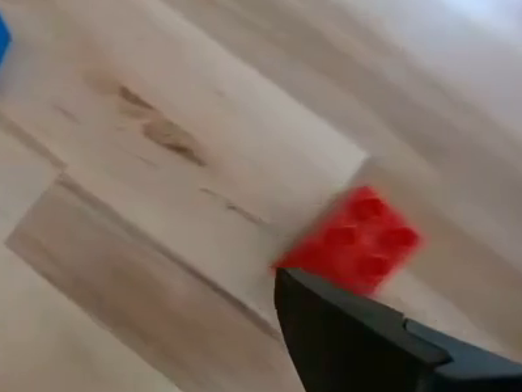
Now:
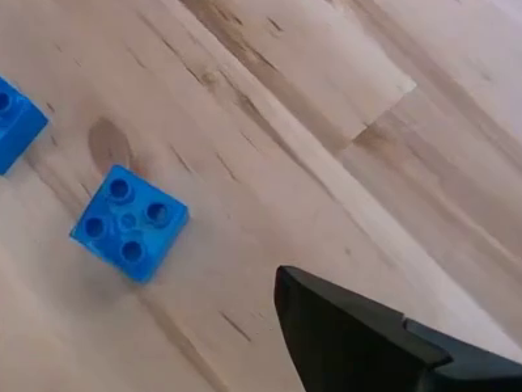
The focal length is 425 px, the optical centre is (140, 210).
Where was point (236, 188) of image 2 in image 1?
[47, 7]
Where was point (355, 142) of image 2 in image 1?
out of view
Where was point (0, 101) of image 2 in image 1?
out of view
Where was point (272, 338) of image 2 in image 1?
[96, 117]
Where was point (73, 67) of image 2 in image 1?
out of view
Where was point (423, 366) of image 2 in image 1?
on the gripper
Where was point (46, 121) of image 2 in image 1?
out of view
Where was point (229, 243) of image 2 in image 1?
[49, 51]
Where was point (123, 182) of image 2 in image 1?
out of view
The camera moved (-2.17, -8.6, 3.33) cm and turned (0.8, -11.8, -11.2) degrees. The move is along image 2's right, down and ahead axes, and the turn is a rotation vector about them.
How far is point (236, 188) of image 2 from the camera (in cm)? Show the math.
Same point in image 1: (47, 7)
Lens distortion: small
With the camera's turn undone = (47, 7) rotated by (-0.8, 11.8, 11.2) degrees = (175, 12)
Parallax in y = 12 - 188 = -176 px
Pixels from centre = 12 - 210 = -198 px
Depth = (focal length * move down - pixels from centre * move ahead) / parallax = (425 * (-8.6) - (-198) * 3.33) / (-176) = (-3655 - (-659.34)) / (-176) = -2995.66 / (-176) = 17.0 cm
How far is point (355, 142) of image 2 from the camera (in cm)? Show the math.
Same point in image 1: out of view, so can't triangulate
Estimated depth ≈ 16.5 cm
